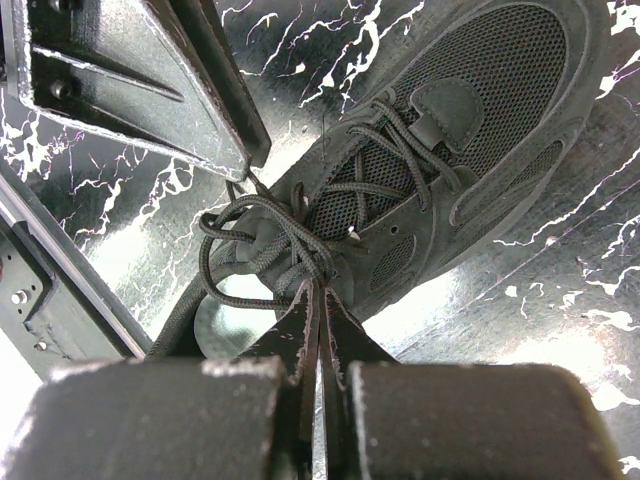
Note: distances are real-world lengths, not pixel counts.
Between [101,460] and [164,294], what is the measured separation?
0.325 meters

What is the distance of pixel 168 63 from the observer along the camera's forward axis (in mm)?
132

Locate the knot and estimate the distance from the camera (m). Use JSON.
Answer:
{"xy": [268, 204], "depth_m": 0.154}

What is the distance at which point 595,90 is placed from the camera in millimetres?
159

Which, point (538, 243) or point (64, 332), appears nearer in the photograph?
point (538, 243)

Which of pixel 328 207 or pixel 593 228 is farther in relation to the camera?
pixel 593 228

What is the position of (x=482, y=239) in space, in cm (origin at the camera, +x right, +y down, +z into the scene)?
(8.1, -0.2, 19.8)

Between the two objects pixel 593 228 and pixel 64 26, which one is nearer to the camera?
pixel 64 26

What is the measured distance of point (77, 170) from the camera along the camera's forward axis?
0.339 m

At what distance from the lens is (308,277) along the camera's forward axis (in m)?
0.154

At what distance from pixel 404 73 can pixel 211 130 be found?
0.275 ft

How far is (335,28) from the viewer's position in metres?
0.235

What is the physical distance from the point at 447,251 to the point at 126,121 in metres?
0.149

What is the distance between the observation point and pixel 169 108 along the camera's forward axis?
14.2 cm

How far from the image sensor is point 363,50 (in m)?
0.232

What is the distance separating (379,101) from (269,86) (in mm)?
126

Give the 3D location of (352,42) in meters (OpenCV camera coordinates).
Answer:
(0.017, -0.121, 0.233)

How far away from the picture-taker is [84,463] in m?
0.029
